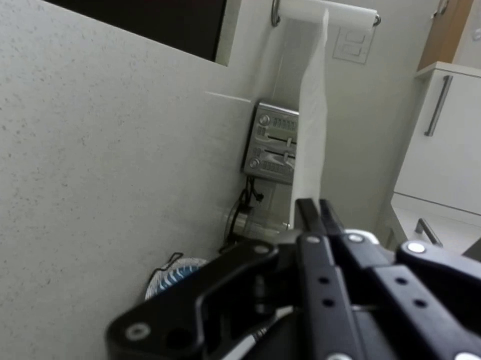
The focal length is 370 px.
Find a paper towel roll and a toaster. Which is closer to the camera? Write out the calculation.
Paper towel roll: pixel (344, 15), depth ≈ 105.2 cm
Toaster: pixel (270, 142), depth ≈ 118.8 cm
Compare the depths: 105.2 < 118.8
Closer: paper towel roll
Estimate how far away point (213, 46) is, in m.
0.811
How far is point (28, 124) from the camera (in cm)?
34.5
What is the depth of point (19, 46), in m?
0.313
